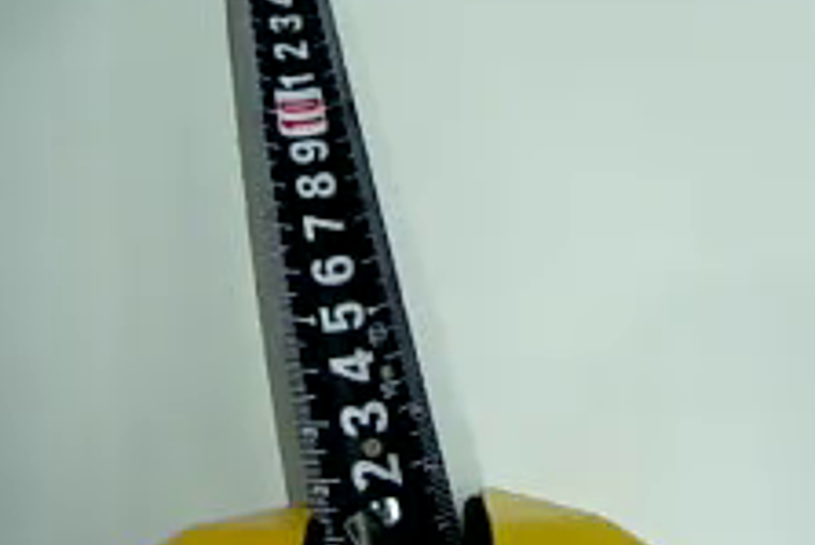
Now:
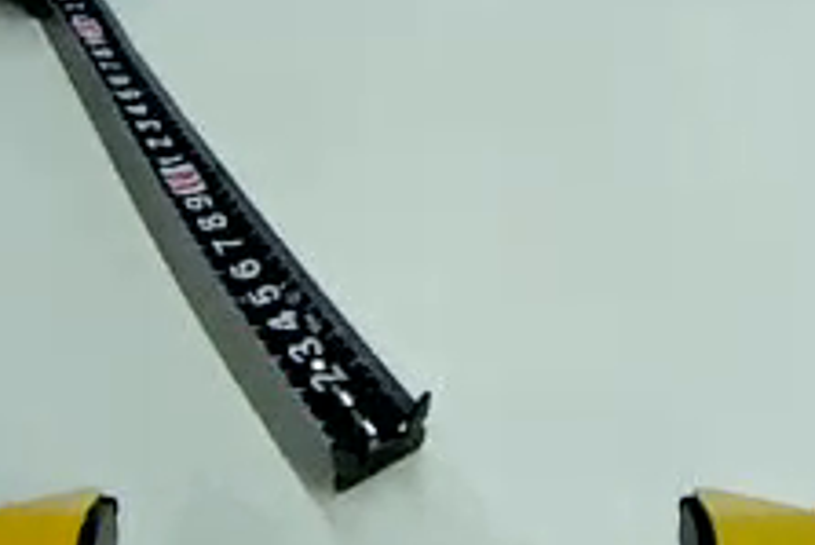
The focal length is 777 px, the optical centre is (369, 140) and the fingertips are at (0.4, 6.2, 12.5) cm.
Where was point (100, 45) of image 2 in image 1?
out of view
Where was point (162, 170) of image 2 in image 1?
[278, 91]
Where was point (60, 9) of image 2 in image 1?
out of view
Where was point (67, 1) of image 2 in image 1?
out of view
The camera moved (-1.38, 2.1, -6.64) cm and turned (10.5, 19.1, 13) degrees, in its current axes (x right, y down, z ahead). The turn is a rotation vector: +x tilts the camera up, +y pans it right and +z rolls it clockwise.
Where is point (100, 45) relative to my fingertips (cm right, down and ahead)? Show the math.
Match in image 1: out of view, so can't triangulate
Depth ≈ 27.5 cm
Right of the camera ≈ -10.0 cm
Down from the camera ≈ -3.5 cm
Offset = (right, down, depth) - fingertips = (-10.0, -3.5, 27.5) - (0.4, 6.2, 12.5) = (-10.4, -9.7, 15.0) cm
Between the fingers? no
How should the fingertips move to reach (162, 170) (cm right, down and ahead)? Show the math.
Match in image 1: (278, 91)
Lens distortion: small
With the camera's turn undone = (278, 91) rotated by (-10.5, -19.1, -13) degrees = (1, 293)
Parallax in x = 1 - 162 = -161 px
Pixels from centre = 1 - 369 = -368 px
Depth = (focal length * move right - pixels from centre * move ahead) / parallax = (777 * (-1.38) - (-368) * (-6.64)) / (-161) = (-1072.26 - 2443.52) / (-161) = -3515.78 / (-161) = 21.8 cm
Right of the camera ≈ -6.0 cm
Down from the camera ≈ 0.9 cm
Offset = (right, down, depth) - fingertips = (-6.0, 0.9, 21.8) - (0.4, 6.2, 12.5) = (-6.4, -5.3, 9.3) cm
Between the fingers? no
